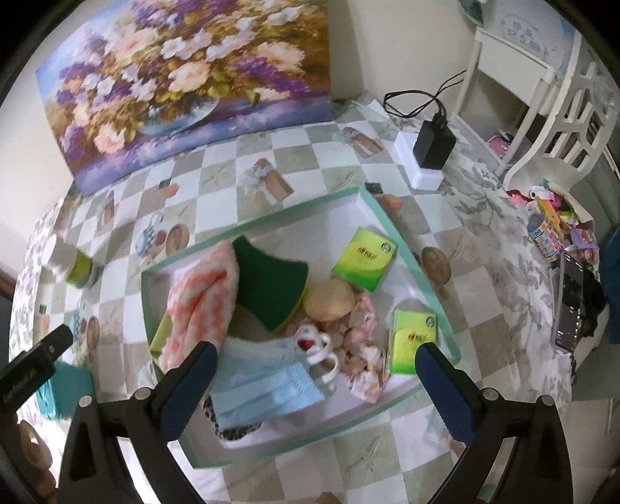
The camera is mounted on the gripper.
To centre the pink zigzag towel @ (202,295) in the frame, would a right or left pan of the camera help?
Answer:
left
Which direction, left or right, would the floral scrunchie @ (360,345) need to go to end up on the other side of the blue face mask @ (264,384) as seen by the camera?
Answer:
left
